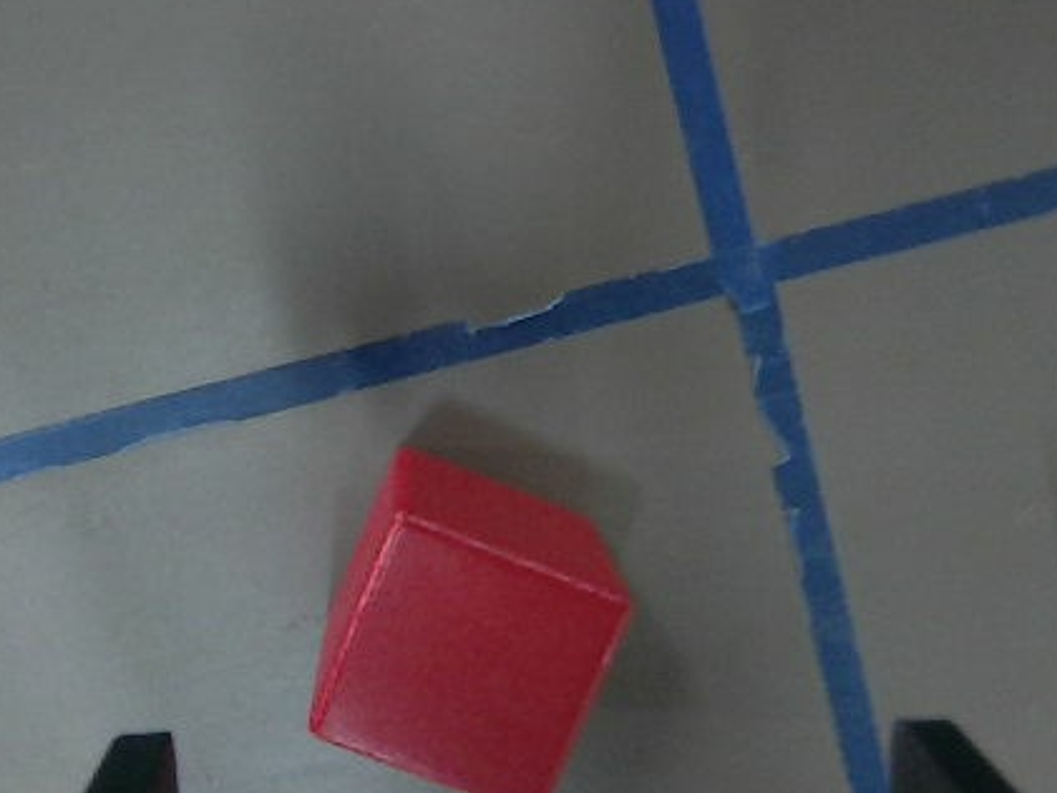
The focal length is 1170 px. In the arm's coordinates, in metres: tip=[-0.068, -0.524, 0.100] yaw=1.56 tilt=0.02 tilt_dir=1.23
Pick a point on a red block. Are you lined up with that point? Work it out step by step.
Red block: pixel (466, 635)
Spot straight below the gripper: (498, 606)
Offset right in the image: about -0.006 m
Offset up in the image: about -0.005 m
Image right, in the arm's axes = (cos(yaw), sin(yaw)) = (cos(1.56), sin(1.56)) = (0.011, 1.000)
Image up, in the arm's axes = (-sin(yaw), cos(yaw)) = (-1.000, 0.011)
Move = offset right * image right + offset up * image up = -0.006 * (0.011, 1.000) + (-0.005) * (-1.000, 0.011) = (0.005, -0.006) m
Goal = tip + move = (-0.068, -0.524) + (0.005, -0.006) = (-0.063, -0.530) m
Length of the move = sqrt(0.005^2 + (-0.006)^2) = 0.008 m
Lined up (within 0.02 m)? 0.008 < 0.02, so yes
